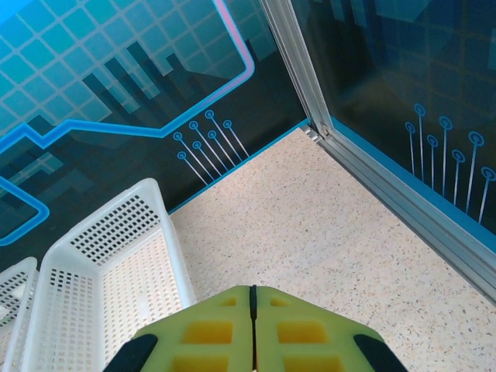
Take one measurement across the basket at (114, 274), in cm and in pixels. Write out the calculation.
Physical size: about 26.7 cm
Opposite edges: (26, 342), (175, 235)
Size in the image = sqrt((175 - 26)^2 + (342 - 235)^2) = 183 px
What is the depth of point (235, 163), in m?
0.659
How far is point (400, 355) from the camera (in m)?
0.321
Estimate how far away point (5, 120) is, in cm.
46.3
